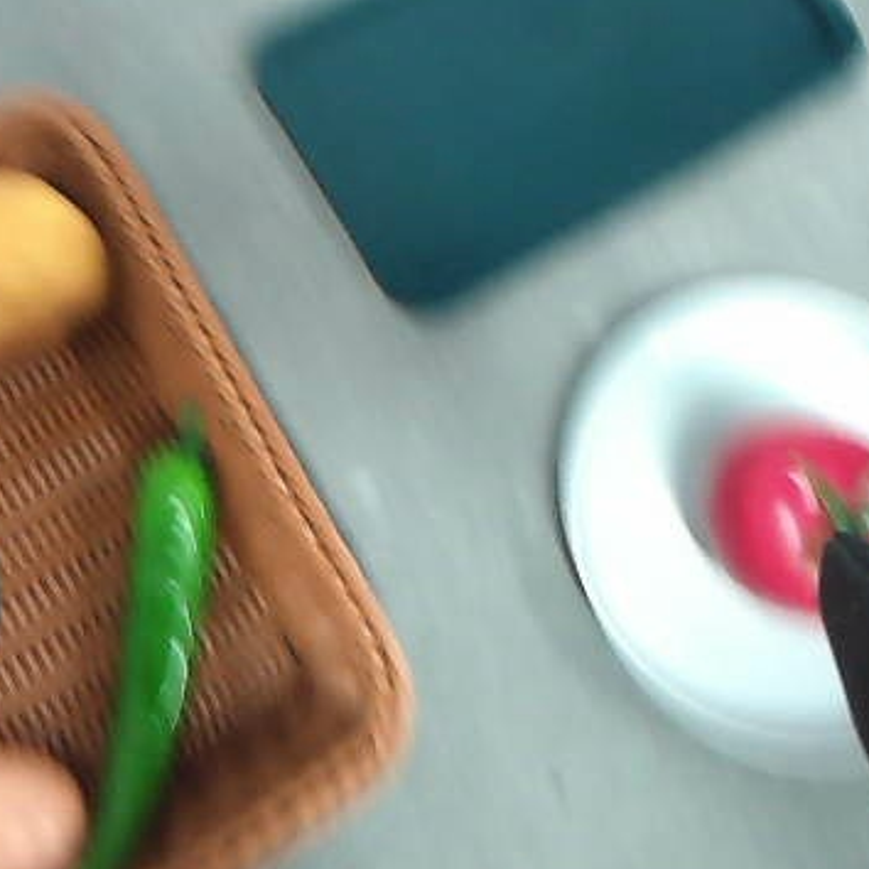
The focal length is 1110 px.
If you listed the objects in the order a Hebrew reader scans a line, which comes first, the green pepper at [175, 548] or the tomato at [801, 484]?
The tomato
To stop the green pepper at [175, 548] from being pushed sideways into the tomato at [801, 484], which side of the green pepper at [175, 548] should a stopper go on, right or left, as the camera sees it?
Right
